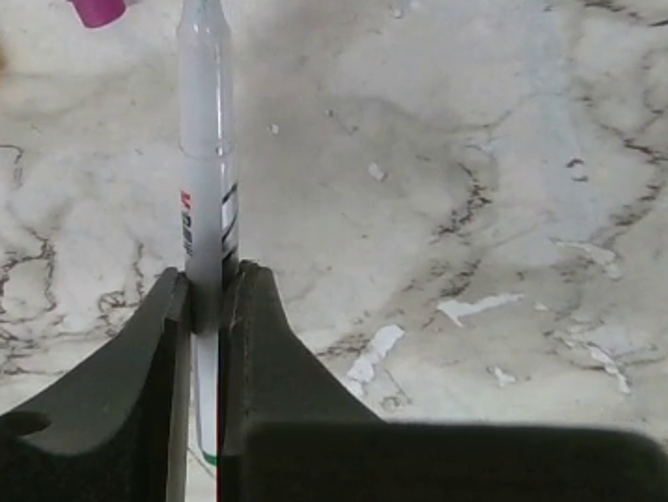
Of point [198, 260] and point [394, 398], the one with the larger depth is point [394, 398].
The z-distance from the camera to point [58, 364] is 20.2 centimetres.
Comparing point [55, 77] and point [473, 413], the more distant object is point [473, 413].
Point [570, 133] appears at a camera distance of 14.9 centimetres.
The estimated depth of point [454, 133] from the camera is 14.9 centimetres.
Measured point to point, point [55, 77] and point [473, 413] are 13.6 centimetres apart.
